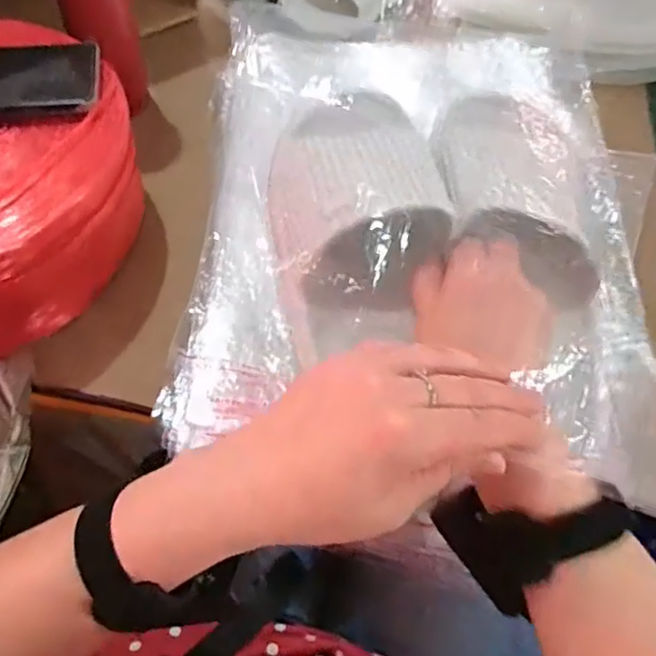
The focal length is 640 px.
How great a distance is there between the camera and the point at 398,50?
2.073 feet

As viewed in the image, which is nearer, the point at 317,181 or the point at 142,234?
the point at 317,181

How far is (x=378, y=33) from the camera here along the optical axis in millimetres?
736

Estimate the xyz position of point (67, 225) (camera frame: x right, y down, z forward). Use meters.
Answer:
(-0.191, -0.077, 0.453)

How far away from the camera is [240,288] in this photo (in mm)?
496

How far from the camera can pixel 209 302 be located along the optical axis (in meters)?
0.49

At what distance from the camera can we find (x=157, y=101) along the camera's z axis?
0.65m

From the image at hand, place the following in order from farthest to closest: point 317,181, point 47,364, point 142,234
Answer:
1. point 142,234
2. point 47,364
3. point 317,181

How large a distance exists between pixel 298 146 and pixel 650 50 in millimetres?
527

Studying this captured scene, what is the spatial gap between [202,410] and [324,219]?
0.17 m

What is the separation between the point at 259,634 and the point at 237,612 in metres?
0.03

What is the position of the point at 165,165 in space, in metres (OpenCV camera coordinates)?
(-0.162, -0.163, 0.613)

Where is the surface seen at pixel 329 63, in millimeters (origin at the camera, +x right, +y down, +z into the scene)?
(0, -275, 641)

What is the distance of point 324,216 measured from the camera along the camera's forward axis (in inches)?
15.44

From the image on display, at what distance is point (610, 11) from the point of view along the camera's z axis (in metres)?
0.75

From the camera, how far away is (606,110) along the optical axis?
2.409 feet

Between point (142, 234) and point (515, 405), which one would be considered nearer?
point (515, 405)

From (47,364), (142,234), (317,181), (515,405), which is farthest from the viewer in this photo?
(142,234)

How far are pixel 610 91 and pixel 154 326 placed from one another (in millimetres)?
589

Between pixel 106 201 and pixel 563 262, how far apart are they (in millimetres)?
333

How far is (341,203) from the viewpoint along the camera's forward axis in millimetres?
389

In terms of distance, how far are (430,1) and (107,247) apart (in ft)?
1.80
